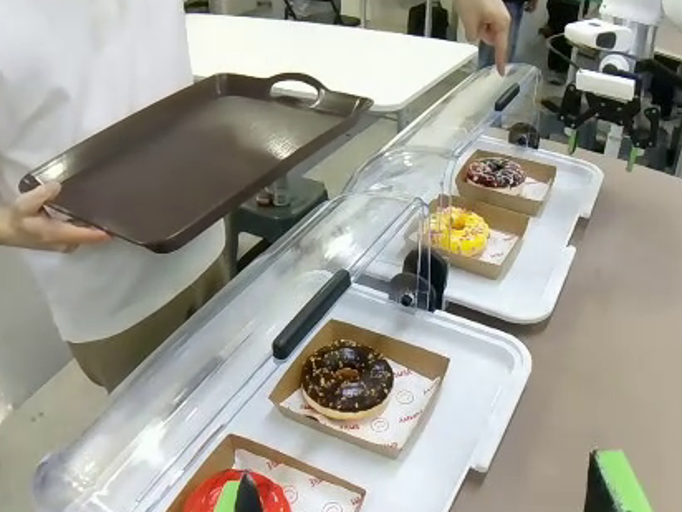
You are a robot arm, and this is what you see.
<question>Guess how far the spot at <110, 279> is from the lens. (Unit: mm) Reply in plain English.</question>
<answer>It's about 747 mm away.</answer>
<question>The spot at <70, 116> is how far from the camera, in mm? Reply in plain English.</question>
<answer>Maybe 603 mm.</answer>
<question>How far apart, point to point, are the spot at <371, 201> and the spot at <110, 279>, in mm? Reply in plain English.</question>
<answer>Looks like 386 mm.</answer>
